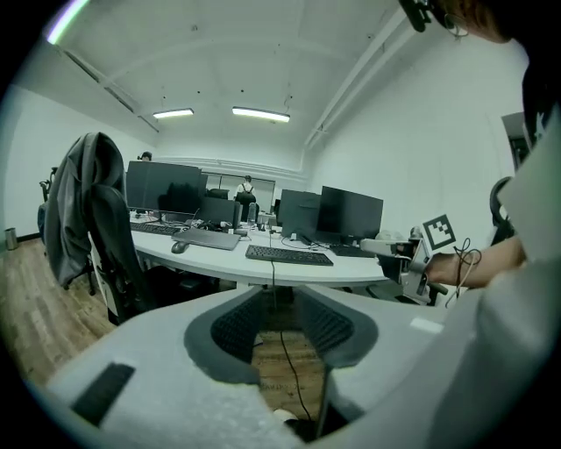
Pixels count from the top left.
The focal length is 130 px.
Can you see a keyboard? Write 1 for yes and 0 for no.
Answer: 1
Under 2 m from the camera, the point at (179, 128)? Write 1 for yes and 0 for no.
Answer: 0
